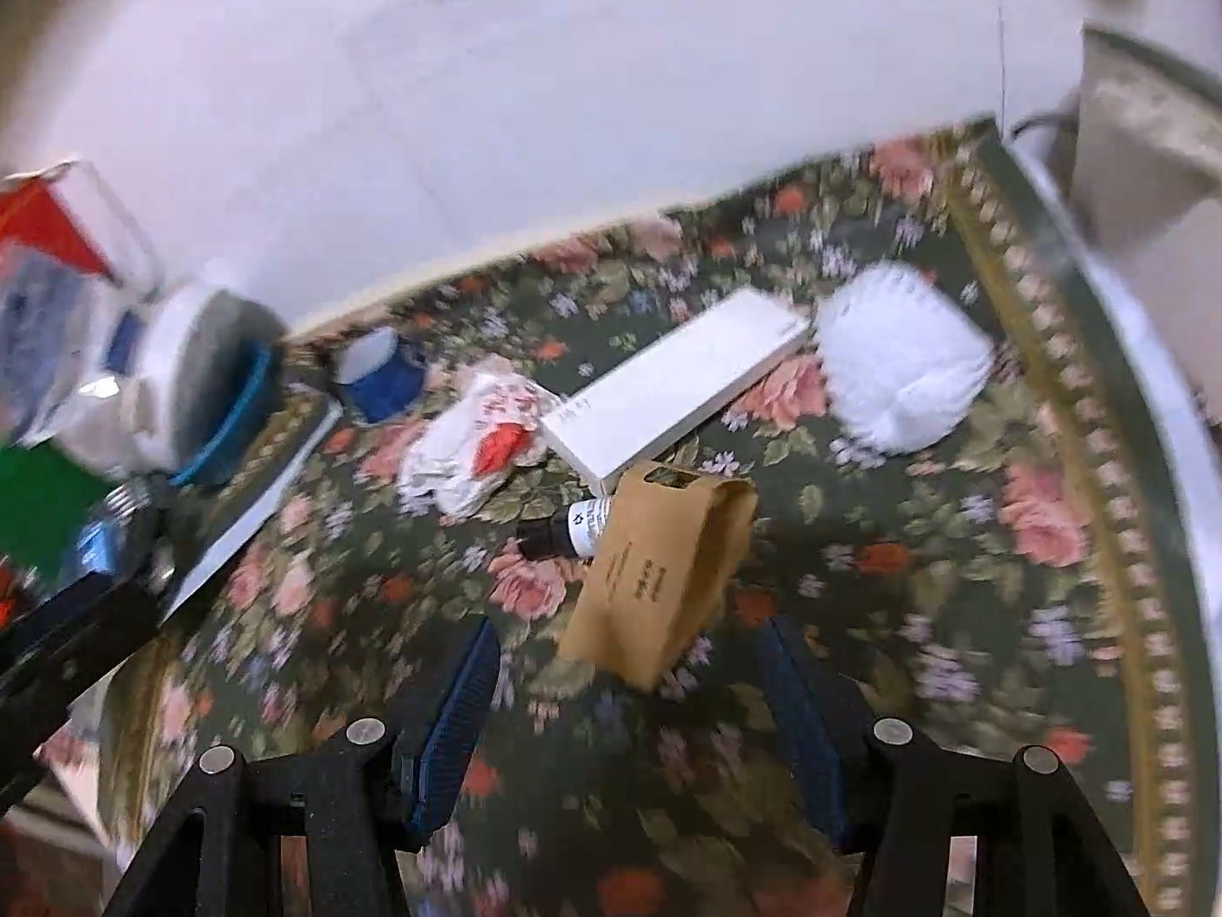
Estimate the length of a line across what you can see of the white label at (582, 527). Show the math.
True span ≈ 2.4 cm
Opposite edges: (575, 550), (592, 499)
Apparent span = √((592 − 575)² + (550 − 499)²) = 54 px
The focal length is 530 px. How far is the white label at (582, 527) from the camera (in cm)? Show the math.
Distance = focal length × true span / apparent span = 530 × 2.4 / 54 = 23.6 cm
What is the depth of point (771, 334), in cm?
27.6
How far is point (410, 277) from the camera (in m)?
0.400
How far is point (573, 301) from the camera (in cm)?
37.6
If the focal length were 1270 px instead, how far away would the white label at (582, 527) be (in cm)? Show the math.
Distance = focal length × true span / apparent span = 1270 × 2.4 / 54 = 56.4 cm
